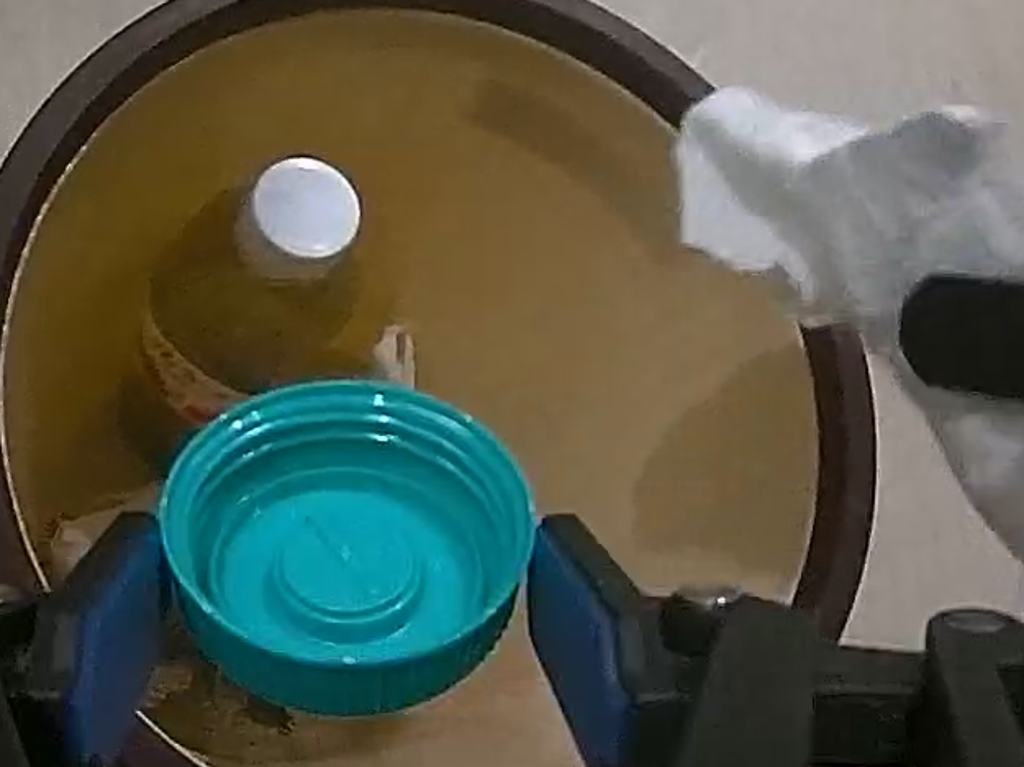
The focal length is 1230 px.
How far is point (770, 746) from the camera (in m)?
0.08
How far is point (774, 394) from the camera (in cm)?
35.2
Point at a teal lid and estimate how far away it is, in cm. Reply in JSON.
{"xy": [348, 531], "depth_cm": 16.0}
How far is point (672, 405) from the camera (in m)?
0.40
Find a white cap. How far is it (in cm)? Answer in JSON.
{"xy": [302, 212], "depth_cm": 34.5}
